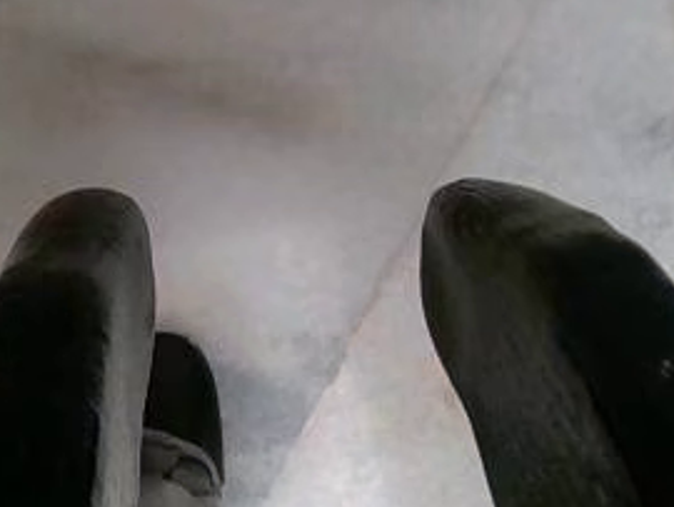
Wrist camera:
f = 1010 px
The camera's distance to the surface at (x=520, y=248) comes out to 0.084 m.
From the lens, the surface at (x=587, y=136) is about 0.701 m away.
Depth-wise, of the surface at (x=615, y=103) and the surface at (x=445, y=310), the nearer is the surface at (x=445, y=310).
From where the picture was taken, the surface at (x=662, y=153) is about 0.709 m away.
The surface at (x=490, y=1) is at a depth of 0.696 m.
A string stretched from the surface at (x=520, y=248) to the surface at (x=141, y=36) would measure 0.616 m.
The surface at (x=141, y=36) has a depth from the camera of 0.664 m.
